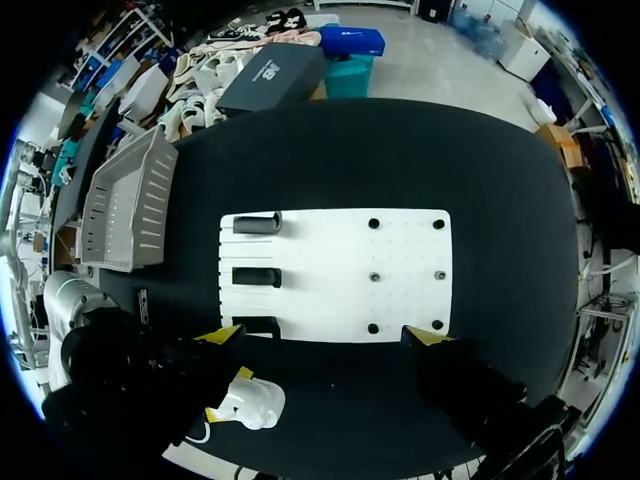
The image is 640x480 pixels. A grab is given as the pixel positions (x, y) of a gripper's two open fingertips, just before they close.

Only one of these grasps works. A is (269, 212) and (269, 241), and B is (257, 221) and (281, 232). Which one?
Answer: A

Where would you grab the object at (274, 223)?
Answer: [[263, 210], [263, 244]]

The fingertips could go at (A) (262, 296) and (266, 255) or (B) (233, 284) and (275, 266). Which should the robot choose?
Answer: A

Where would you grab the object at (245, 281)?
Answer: [[262, 259], [262, 292]]

